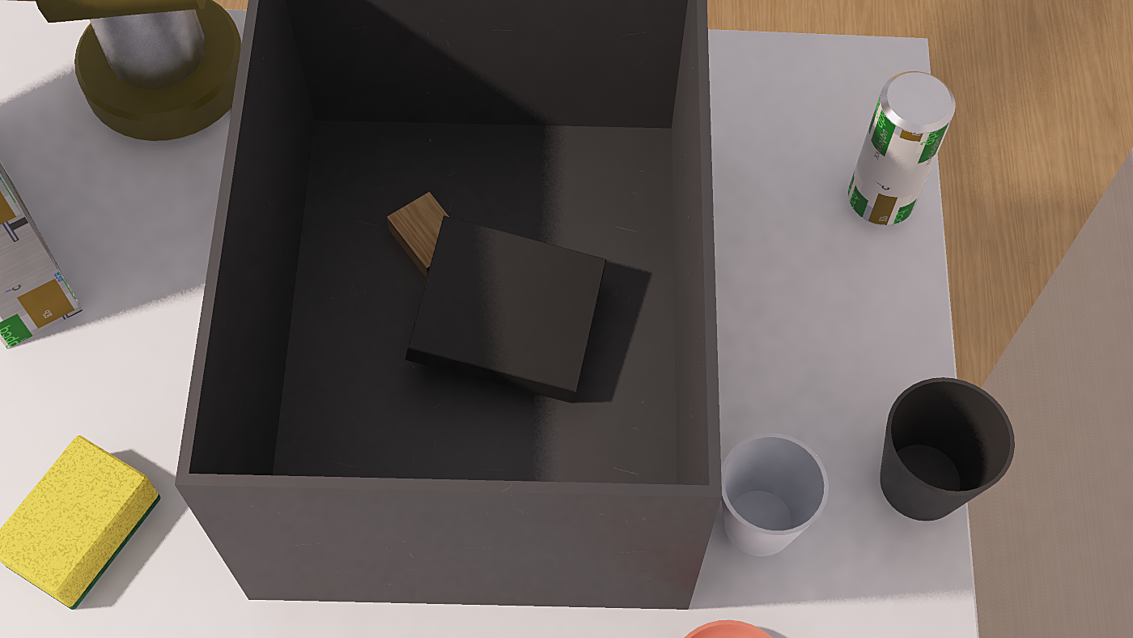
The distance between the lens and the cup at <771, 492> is 103 cm.
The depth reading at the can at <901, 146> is 104 cm.
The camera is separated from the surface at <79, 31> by 121 cm.
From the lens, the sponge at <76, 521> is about 98 cm away.
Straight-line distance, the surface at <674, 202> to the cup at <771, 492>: 24 cm.
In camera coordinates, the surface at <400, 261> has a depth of 111 cm.
